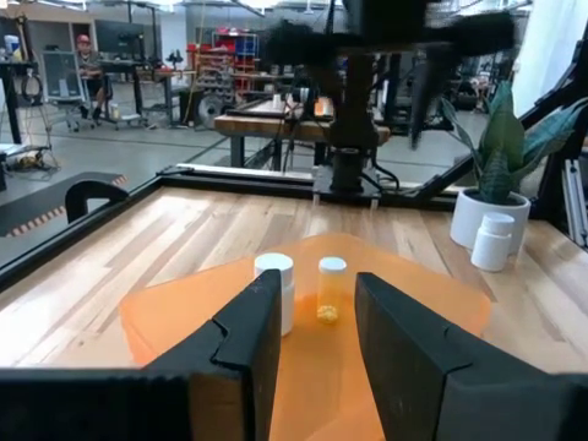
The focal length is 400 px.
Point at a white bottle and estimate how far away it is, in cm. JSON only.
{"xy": [495, 233], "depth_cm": 51.3}
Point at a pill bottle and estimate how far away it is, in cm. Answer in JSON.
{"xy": [331, 263], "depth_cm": 39.2}
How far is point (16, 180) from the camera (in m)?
3.612
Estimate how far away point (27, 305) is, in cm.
41.6
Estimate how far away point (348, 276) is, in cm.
44.8
